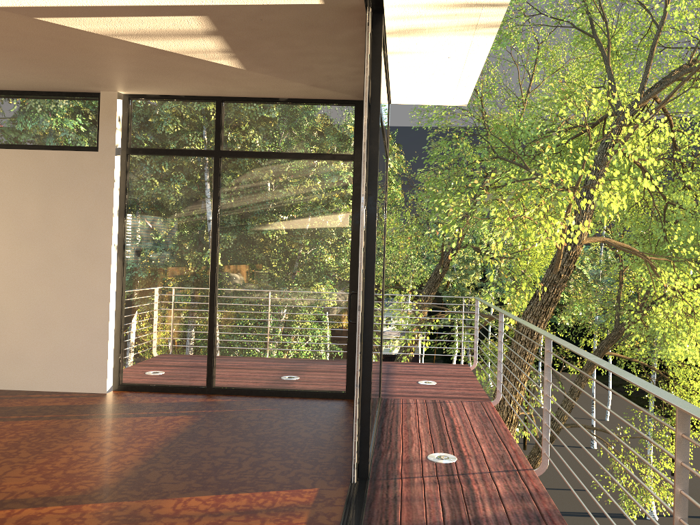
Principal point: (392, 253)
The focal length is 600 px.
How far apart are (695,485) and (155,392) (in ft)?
114

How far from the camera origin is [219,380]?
5.03 m

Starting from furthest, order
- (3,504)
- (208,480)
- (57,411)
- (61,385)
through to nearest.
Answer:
(61,385) > (57,411) > (208,480) > (3,504)

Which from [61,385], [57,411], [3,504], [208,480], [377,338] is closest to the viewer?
[3,504]

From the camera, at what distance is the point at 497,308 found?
17.4 ft

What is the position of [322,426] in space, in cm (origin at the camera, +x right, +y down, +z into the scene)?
(-48, 120, 419)

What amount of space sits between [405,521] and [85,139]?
13.6ft

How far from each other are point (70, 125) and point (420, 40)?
10.3ft

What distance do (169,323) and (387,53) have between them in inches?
113

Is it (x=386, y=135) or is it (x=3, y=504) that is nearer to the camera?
(x=3, y=504)

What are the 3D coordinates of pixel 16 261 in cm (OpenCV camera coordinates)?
(-308, 7, 496)

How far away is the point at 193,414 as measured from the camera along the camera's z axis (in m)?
4.38

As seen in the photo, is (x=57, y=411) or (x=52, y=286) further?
(x=52, y=286)

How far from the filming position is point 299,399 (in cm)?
495

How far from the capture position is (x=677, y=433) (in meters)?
1.79

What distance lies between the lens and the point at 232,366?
503 cm

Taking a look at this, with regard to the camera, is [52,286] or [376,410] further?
[52,286]

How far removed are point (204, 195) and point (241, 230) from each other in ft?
1.40

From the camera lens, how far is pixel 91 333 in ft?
16.2

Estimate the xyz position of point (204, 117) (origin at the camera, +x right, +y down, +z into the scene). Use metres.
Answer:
(-1.57, -1.14, 5.06)

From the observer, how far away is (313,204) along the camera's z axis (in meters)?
5.04

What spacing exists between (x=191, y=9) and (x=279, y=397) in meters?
3.14

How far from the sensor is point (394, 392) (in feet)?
17.4
